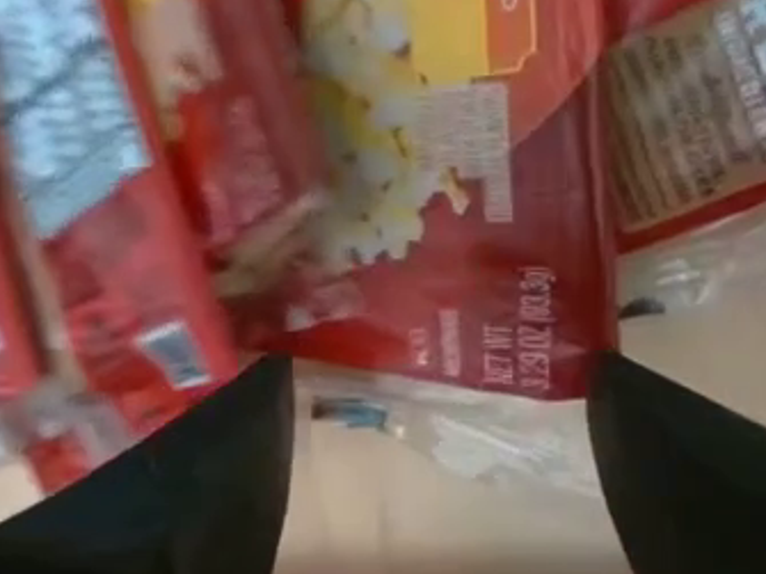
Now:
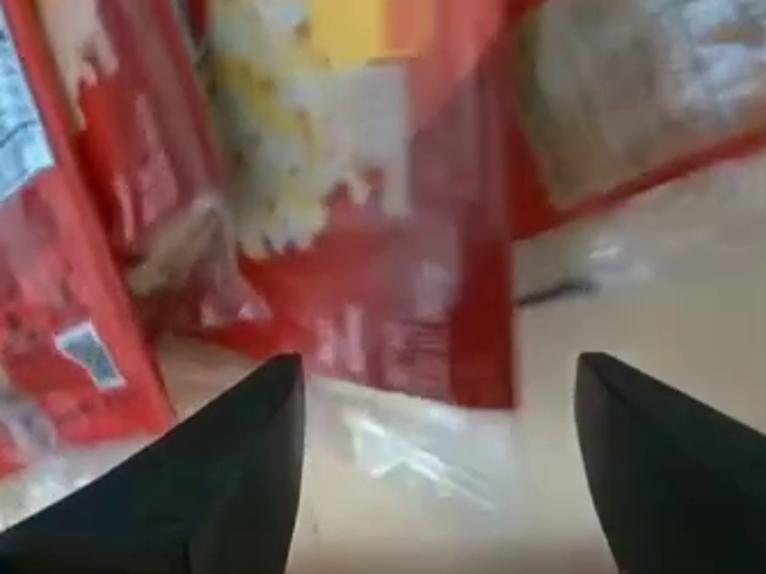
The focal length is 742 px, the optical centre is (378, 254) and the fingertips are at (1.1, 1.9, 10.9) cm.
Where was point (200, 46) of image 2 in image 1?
[296, 64]
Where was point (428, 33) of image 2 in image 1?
[531, 53]
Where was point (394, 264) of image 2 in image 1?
[493, 271]
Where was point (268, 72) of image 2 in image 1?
[363, 91]
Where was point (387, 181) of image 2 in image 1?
[486, 193]
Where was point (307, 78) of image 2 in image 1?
[404, 97]
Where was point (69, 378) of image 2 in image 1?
[149, 379]
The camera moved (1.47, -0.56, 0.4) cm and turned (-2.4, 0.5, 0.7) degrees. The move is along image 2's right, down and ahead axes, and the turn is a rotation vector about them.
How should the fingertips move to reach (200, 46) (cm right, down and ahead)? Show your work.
Same point in image 1: (296, 64)
Lens distortion: small
Without the rotation = (296, 64) rotated by (2.4, -0.5, -0.7) degrees = (286, 31)
Parallax in x = 286 - 200 = 86 px
Pixels from centre = 286 - 378 = -92 px
Depth = (focal length * move right - pixels from centre * move ahead) / parallax = (742 * 1.47 - (-92) * 0.4) / 86 = (1090.74 - (-36.8)) / 86 = 1127.54 / 86 = 13.1 cm
Right of the camera = (x - centre x) * depth / focal length = (200 - 378) * 13.1 / 742 = -3.1 cm
Down from the camera = (y - centre y) * depth / focal length = (46 - 254) * 13.1 / 742 = -3.7 cm
Offset = (right, down, depth) - fingertips = (-3.1, -3.7, 13.1) - (1.1, 1.9, 10.9) = (-4.2, -5.6, 2.2) cm
Between the fingers? no
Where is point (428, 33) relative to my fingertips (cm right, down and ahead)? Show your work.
Same point in image 1: (531, 53)
Lens distortion: small
Without the rotation = (531, 53) rotated by (2.4, -0.5, -0.7) degrees = (523, 18)
Parallax in x = 523 - 428 = 95 px
Pixels from centre = 523 - 378 = 145 px
Depth = (focal length * move right - pixels from centre * move ahead) / parallax = (742 * 1.47 - 145 * 0.4) / 95 = (1090.74 - 58) / 95 = 1032.74 / 95 = 10.9 cm
Right of the camera = (x - centre x) * depth / focal length = (428 - 378) * 10.9 / 742 = 0.7 cm
Down from the camera = (y - centre y) * depth / focal length = (33 - 254) * 10.9 / 742 = -3.2 cm
Offset = (right, down, depth) - fingertips = (0.7, -3.2, 10.9) - (1.1, 1.9, 10.9) = (-0.4, -5.1, 0.0) cm
Between the fingers? no
